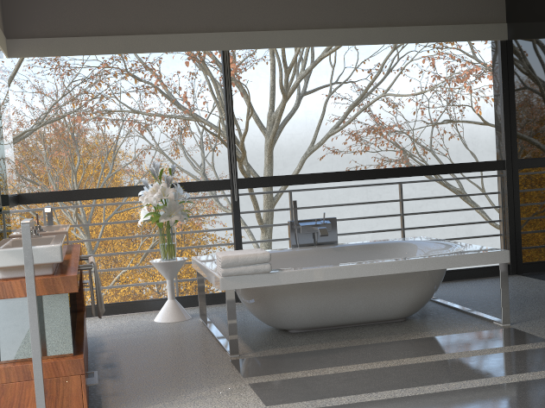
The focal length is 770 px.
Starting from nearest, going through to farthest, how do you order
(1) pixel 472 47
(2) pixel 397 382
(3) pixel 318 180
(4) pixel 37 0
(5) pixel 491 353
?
1. (2) pixel 397 382
2. (5) pixel 491 353
3. (4) pixel 37 0
4. (3) pixel 318 180
5. (1) pixel 472 47

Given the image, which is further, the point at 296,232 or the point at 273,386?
the point at 296,232

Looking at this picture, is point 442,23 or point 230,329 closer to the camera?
point 230,329

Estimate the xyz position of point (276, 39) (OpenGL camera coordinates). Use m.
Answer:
(0.04, 1.42, -6.64)

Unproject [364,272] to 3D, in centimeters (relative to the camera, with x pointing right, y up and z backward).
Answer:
(58, -44, -490)

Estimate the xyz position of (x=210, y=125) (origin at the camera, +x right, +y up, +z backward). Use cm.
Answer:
(-161, 203, -1978)

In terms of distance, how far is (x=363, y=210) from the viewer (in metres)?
8.52

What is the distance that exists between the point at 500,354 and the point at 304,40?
337cm

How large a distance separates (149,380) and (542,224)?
160 inches

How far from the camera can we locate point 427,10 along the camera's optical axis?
22.9ft

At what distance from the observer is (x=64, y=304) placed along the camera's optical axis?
365 centimetres

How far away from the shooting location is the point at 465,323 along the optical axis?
5.31m

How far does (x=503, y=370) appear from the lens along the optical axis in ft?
13.4

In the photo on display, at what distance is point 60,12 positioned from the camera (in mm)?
6220

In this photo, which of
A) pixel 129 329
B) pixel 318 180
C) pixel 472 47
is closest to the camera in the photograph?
pixel 129 329

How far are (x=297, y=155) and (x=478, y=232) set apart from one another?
2.45 m

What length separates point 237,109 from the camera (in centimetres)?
836

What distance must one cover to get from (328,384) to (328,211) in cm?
444

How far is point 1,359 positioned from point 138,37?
3.50 m

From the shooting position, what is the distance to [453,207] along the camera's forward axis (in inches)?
355

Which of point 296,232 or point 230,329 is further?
point 296,232

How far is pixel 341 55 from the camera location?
879cm

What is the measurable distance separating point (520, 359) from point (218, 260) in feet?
6.20
